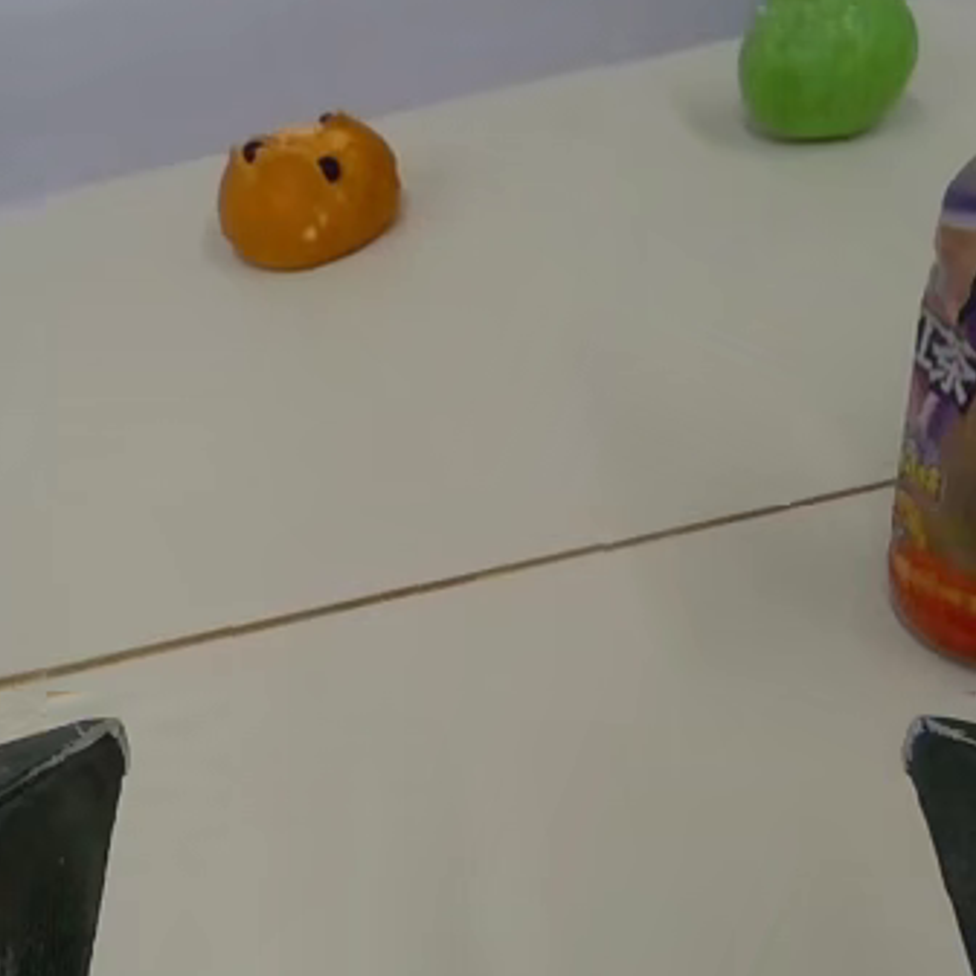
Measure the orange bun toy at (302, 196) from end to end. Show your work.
True size ~ 8.1 cm
Endpoints: (223, 224), (395, 164)
Size in pixels = sqrt((395 - 223)**2 + (224 - 164)**2) = 182 px
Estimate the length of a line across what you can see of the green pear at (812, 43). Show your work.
True size ~ 7.1 cm
Endpoints: (745, 43), (916, 43)
Size in pixels = 916 - 745 = 171 px
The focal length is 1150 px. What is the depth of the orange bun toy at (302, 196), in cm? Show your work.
Distance from the camera = focal length * true size / size in pixels = 1150 * 8.1 / 182 = 51.2 cm
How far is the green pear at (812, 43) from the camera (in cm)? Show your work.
Distance from the camera = focal length * true size / size in pixels = 1150 * 7.1 / 171 = 47.7 cm
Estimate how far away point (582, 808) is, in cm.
27.4
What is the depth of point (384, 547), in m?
0.354
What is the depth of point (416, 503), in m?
0.367
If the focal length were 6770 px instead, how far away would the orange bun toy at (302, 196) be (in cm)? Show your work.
Distance from the camera = focal length * true size / size in pixels = 6770 * 8.1 / 182 = 301.3 cm
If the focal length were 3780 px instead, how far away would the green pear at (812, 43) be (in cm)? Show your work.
Distance from the camera = focal length * true size / size in pixels = 3780 * 7.1 / 171 = 156.9 cm
